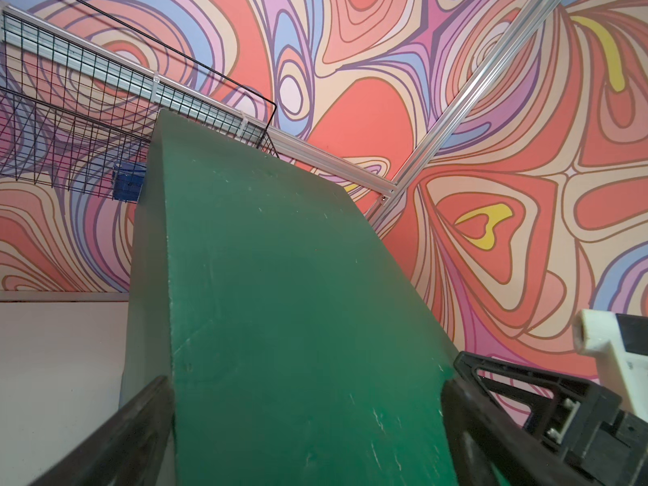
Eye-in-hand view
Tell me the distance from the viewpoint to the spot at pixel (275, 408). In m, please.

0.126m.

What distance is the spot at pixel (89, 188) from the camera at, in m?

0.442m.

How far does the spot at pixel (298, 252) lie from the point of view of this shot, in m?

0.214m.

The spot at pixel (342, 65) is how far from the camera, in m?

0.497m.

